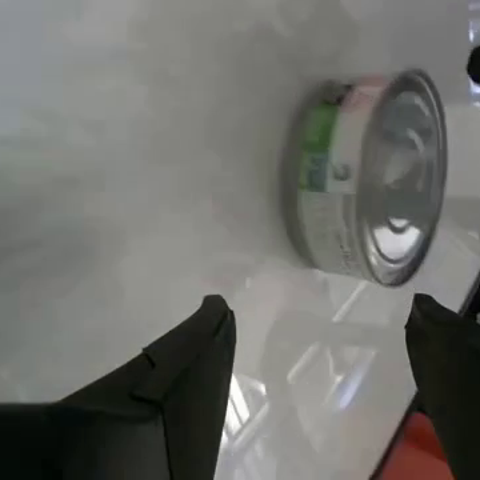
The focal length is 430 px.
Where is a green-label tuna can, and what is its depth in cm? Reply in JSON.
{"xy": [366, 159], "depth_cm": 14.5}
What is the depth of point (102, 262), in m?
0.111
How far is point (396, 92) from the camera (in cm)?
15.6
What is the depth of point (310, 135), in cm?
16.0
